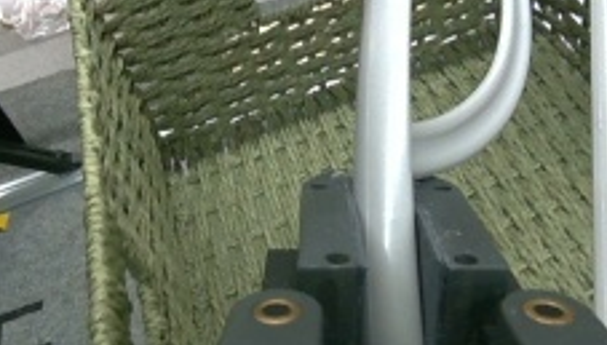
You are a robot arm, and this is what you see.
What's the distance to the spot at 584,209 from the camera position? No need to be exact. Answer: ~272 mm
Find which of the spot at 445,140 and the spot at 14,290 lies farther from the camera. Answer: the spot at 14,290
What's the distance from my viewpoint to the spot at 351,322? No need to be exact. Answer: ~79 mm
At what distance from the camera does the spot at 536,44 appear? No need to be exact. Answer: ~353 mm
